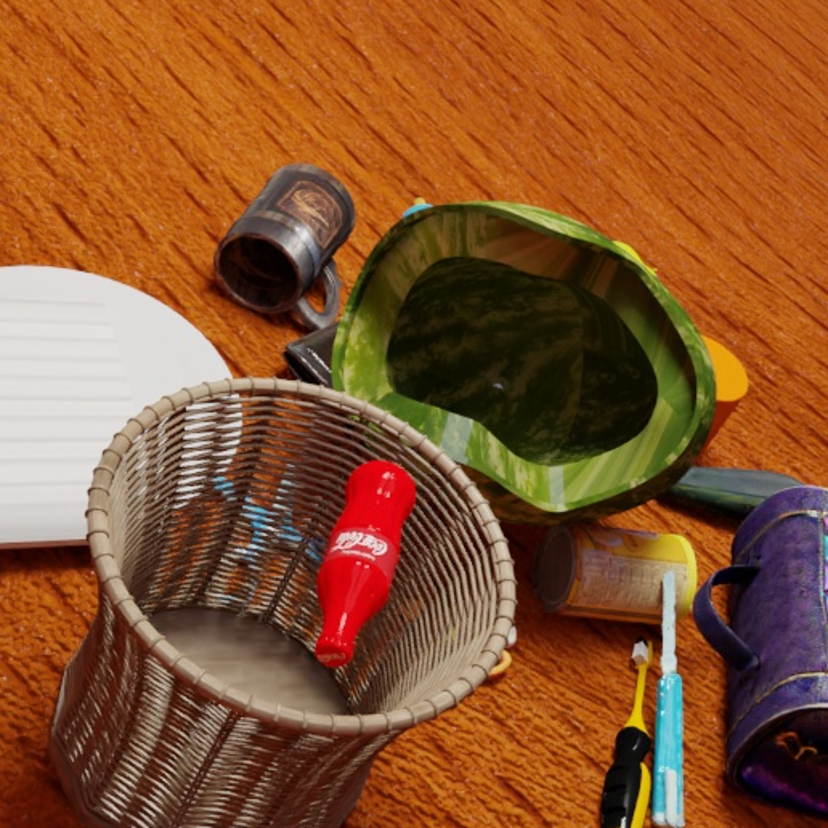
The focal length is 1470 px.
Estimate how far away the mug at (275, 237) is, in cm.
117.5
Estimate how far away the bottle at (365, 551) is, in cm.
72.2
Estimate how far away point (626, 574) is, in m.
1.029
